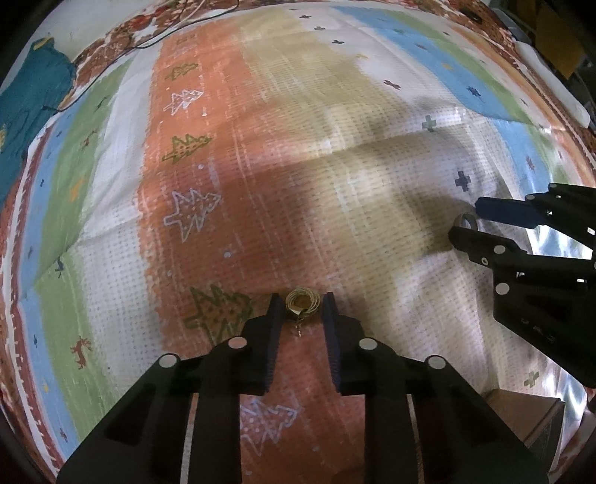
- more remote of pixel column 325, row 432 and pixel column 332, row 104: pixel column 332, row 104
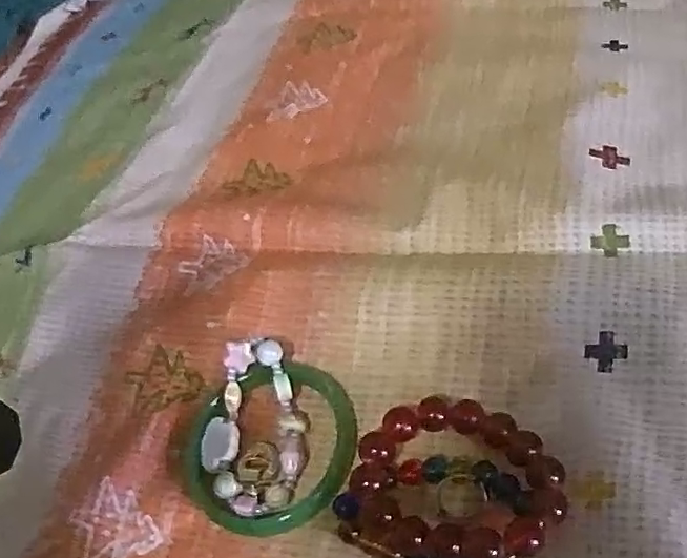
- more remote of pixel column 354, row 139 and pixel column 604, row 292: pixel column 354, row 139
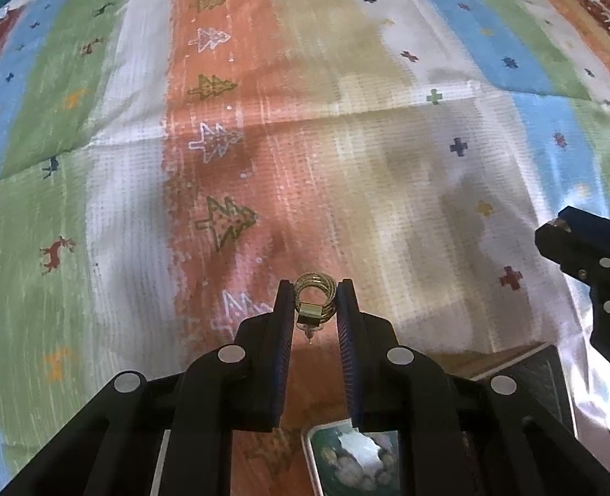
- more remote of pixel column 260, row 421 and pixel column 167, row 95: pixel column 167, row 95
